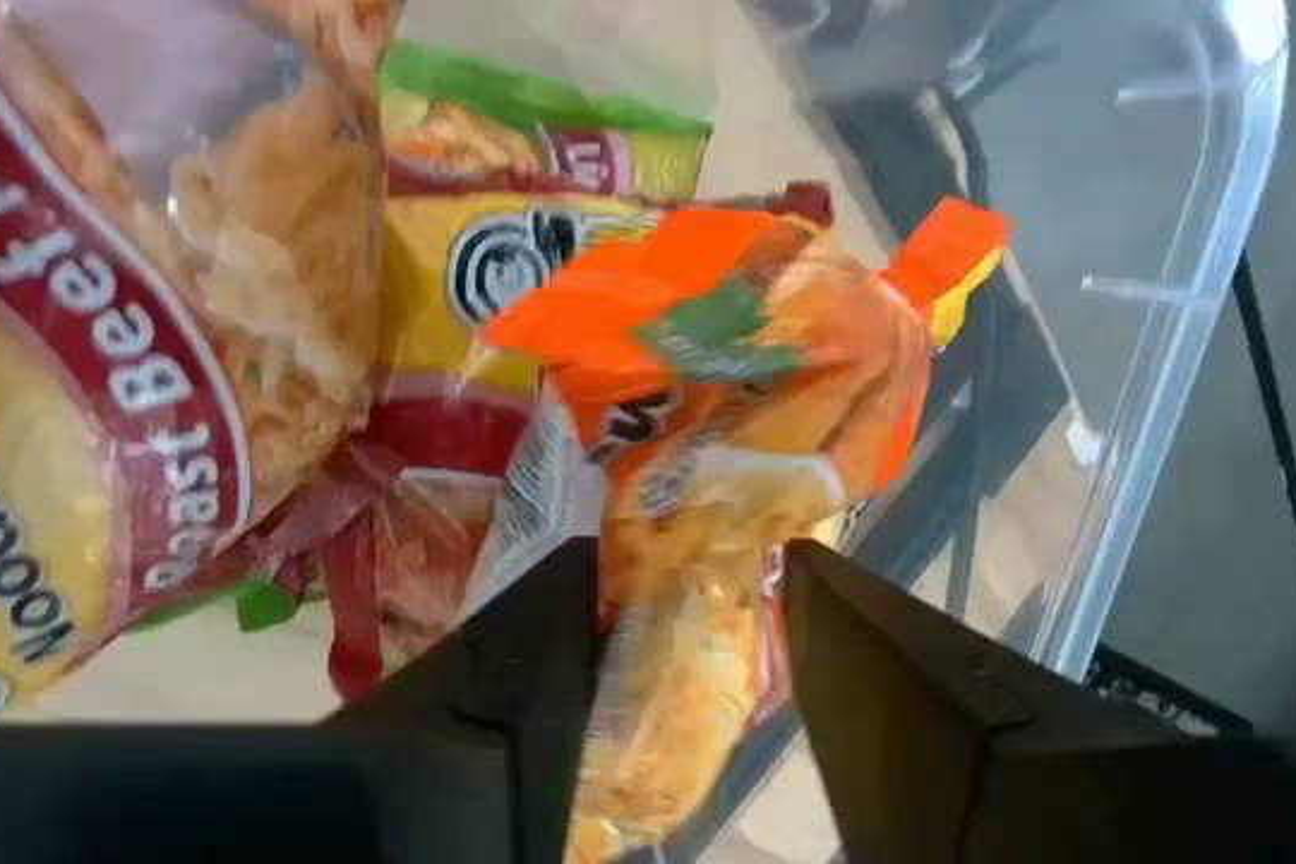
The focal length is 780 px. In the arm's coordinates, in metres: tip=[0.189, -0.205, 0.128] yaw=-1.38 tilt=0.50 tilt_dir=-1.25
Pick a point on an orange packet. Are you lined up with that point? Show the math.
Orange packet: pixel (740, 409)
Going straight down, the gripper lands at: (693, 569)
Gap right in the image ≈ 0.001 m
Gap up in the image ≈ 0.024 m
Image right, in the arm's axes = (cos(yaw), sin(yaw)) = (cos(-1.38), sin(-1.38)) = (0.190, -0.982)
Image up, in the arm's axes = (-sin(yaw), cos(yaw)) = (0.982, 0.190)
Move = gap right × image right + gap up × image up = 0.001 × (0.190, -0.982) + 0.024 × (0.982, 0.190) = (0.024, 0.004) m
New position = tip + move = (0.189, -0.205) + (0.024, 0.004) = (0.213, -0.201) m
Distance to move = √(0.024² + 0.004²) = 0.024 m
Lined up (within 0.02 m)? 0.024 ≥ 0.02, so no
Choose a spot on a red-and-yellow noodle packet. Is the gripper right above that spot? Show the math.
Red-and-yellow noodle packet: pixel (70, 409)
Going straight down, the gripper lands at: (693, 569)
Gap right in the image ≈ -0.073 m
Gap up in the image ≈ 0.023 m
Image right, in the arm's axes = (cos(yaw), sin(yaw)) = (cos(-1.38), sin(-1.38)) = (0.190, -0.982)
Image up, in the arm's axes = (-sin(yaw), cos(yaw)) = (0.982, 0.190)
Move = gap right × image right + gap up × image up = -0.073 × (0.190, -0.982) + 0.023 × (0.982, 0.190) = (0.009, 0.076) m
New position = tip + move = (0.189, -0.205) + (0.009, 0.076) = (0.198, -0.129) m
Distance to move = √(0.009² + 0.076²) = 0.077 m
Lined up (within 0.02 m)? 0.077 ≥ 0.02, so no
